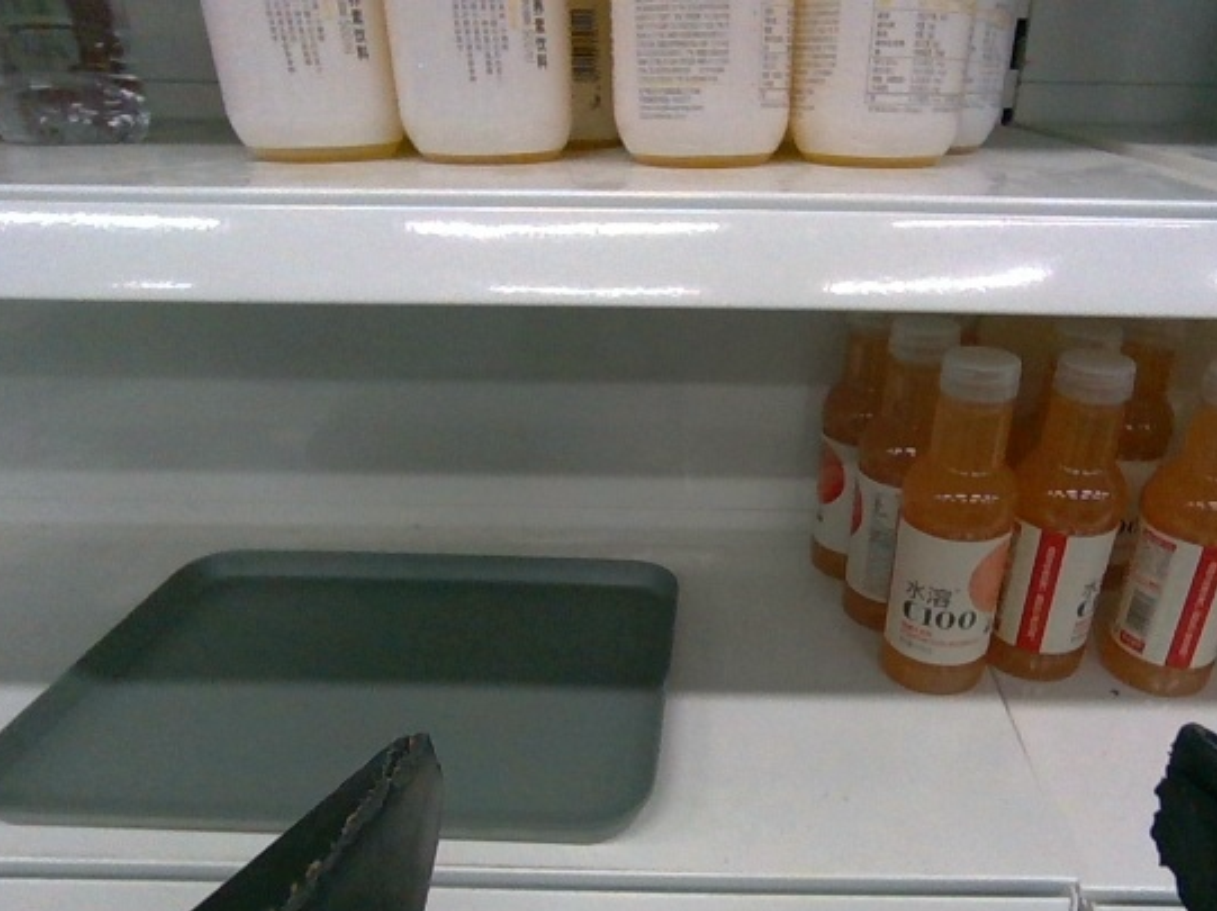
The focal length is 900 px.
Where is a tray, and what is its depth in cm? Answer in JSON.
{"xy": [145, 732], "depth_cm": 48.7}
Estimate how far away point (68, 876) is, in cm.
41.4
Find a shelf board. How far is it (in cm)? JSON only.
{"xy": [565, 214], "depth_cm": 24.9}
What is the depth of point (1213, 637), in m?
0.52
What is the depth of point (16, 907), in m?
0.41
